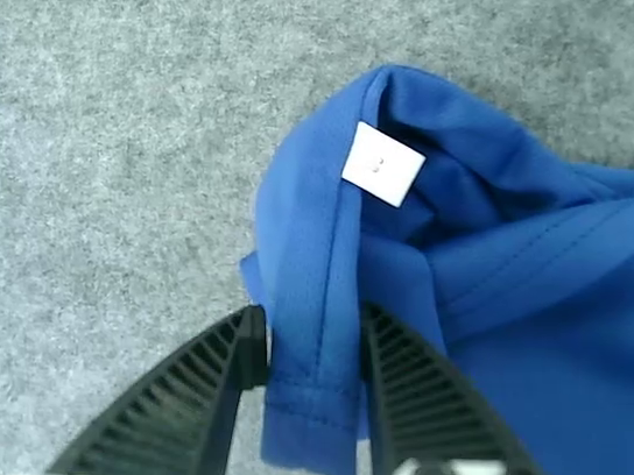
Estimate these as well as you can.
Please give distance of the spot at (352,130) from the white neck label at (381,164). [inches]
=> 0.4 inches
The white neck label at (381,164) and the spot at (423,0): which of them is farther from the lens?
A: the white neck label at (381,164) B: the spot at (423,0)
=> B
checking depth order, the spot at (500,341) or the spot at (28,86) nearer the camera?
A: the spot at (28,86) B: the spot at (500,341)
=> B
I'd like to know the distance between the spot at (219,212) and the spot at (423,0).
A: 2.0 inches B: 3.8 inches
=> B
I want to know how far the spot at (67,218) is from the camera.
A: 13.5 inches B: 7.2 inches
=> B
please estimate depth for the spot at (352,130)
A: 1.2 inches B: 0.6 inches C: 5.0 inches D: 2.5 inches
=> C
